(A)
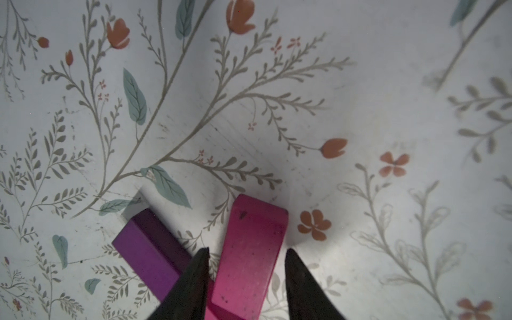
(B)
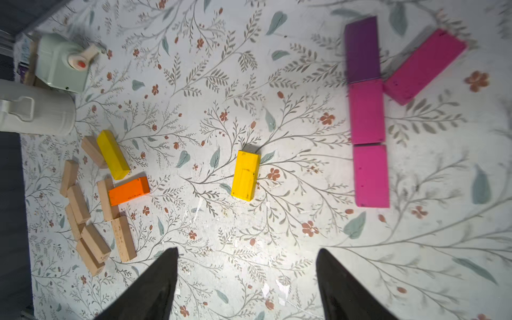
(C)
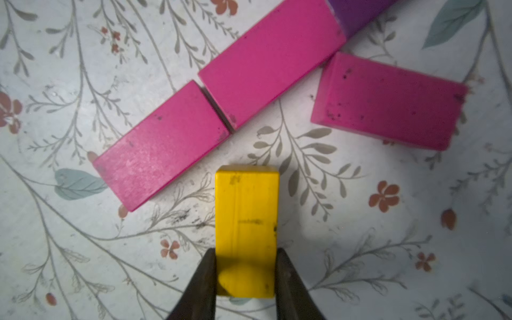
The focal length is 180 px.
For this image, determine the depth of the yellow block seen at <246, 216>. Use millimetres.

84 mm.

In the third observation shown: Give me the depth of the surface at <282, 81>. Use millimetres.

79 mm.

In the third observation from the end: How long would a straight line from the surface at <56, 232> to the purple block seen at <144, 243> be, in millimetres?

109 mm.

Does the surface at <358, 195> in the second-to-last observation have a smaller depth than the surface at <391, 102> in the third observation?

No.

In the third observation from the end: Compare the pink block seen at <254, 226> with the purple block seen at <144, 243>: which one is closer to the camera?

The pink block.

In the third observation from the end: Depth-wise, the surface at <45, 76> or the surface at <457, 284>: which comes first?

The surface at <457, 284>.

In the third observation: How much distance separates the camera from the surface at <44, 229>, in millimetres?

104 mm.

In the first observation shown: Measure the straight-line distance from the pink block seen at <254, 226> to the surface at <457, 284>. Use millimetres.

97 mm.

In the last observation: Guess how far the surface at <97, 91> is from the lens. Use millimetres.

94 mm.

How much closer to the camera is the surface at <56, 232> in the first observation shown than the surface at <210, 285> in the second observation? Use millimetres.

126 mm.

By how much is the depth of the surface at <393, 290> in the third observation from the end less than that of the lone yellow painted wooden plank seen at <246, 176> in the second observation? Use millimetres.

146 mm.

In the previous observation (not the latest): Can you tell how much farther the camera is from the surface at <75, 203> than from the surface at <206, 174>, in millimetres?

105 mm.

